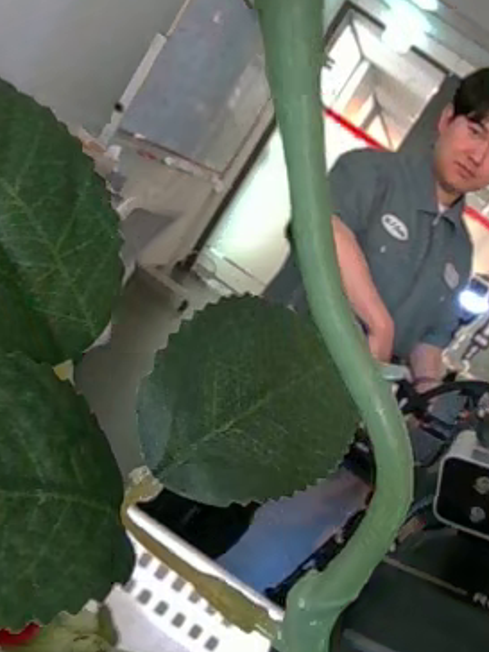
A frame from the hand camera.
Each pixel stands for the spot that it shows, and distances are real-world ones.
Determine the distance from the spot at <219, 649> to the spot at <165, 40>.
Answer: 3.35 m
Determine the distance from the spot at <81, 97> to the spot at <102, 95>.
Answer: 0.16 m
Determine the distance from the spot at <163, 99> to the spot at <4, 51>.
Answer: 1.24 m
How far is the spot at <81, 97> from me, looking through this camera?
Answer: 3.41 m
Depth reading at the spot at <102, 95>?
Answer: 3.54 m
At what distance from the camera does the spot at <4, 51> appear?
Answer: 2.85 m
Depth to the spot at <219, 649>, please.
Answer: 0.83 m
